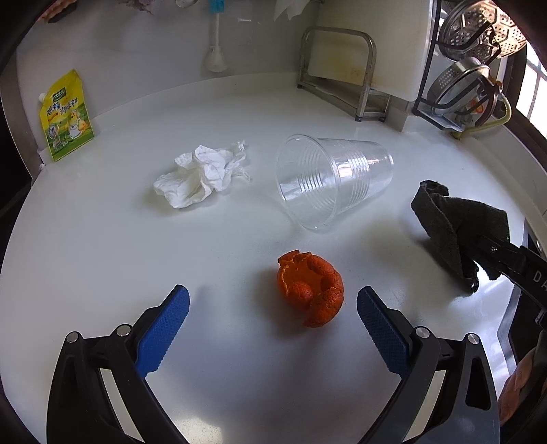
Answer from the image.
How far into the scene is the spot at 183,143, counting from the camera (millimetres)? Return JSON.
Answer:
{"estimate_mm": 240}
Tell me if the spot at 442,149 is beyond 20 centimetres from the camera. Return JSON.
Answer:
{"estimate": true}
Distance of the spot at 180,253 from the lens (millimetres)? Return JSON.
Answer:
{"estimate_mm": 144}
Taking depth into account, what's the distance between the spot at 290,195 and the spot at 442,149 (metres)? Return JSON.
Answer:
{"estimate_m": 0.383}
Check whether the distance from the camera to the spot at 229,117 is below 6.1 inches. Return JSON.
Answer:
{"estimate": false}
